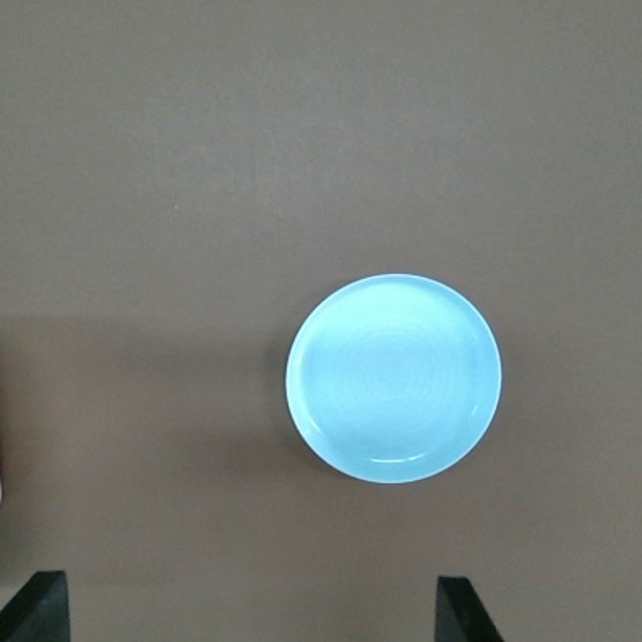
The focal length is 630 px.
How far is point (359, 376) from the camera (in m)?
0.551
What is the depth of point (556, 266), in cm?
53.4
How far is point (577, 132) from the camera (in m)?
0.512
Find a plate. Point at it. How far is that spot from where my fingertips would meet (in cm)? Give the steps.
Where the fingertips would meet: at (257, 590), depth ≈ 16.4 cm
Plate: at (394, 360), depth ≈ 54.8 cm
Forward = object depth − fingertip depth = 54.8 − 16.4 = 38.4 cm
Right of the fingertips ≈ 9.4 cm
Down from the fingertips ≈ -6.1 cm
Straight-line distance = √(forward² + right² + down²) = √(38.4² + 9.4² + (-6.1)²) = 40.0 cm
